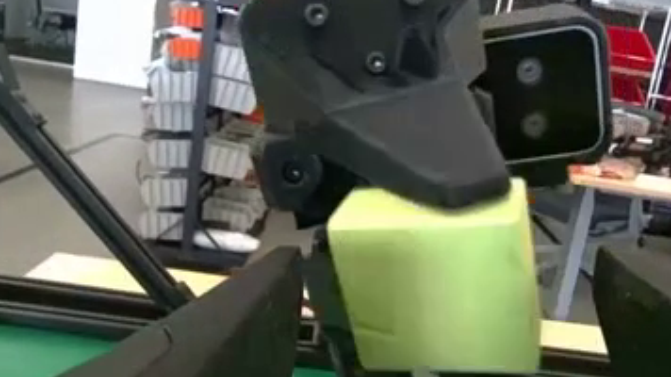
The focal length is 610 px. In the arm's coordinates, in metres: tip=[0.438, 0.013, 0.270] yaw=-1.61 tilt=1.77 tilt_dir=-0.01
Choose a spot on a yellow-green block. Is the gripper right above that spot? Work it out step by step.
Yellow-green block: pixel (432, 264)
Spot straight below the gripper: (445, 269)
Error right in the picture ~ -0.005 m
Error up in the picture ~ -0.011 m
Picture right, in the arm's axes = (cos(yaw), sin(yaw)) = (cos(-1.61), sin(-1.61)) = (-0.039, -0.999)
Picture up, in the arm's axes = (-sin(yaw), cos(yaw)) = (0.999, -0.039)
Move = error right * picture right + error up * picture up = -0.005 * (-0.039, -0.999) + (-0.011) * (0.999, -0.039) = (-0.011, 0.005) m
New position = tip + move = (0.438, 0.013) + (-0.011, 0.005) = (0.427, 0.018) m
Distance to move = sqrt((-0.011)**2 + 0.005**2) = 0.012 m
Lined up (within 0.02 m)? 0.012 < 0.02, so yes
